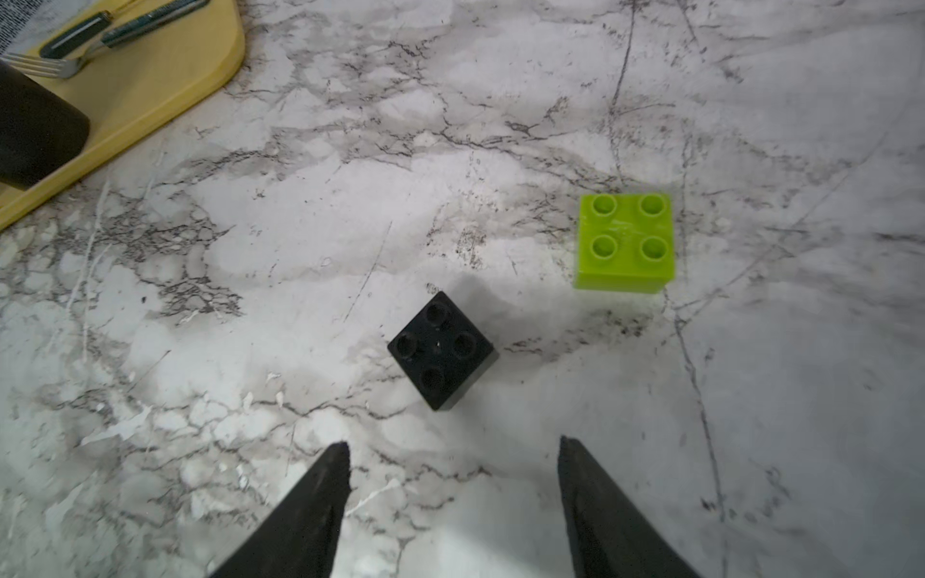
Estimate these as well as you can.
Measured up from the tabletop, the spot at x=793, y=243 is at 0.0 centimeters.
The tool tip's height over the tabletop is 3.7 centimeters.
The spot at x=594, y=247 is 2.1 centimeters above the tabletop.
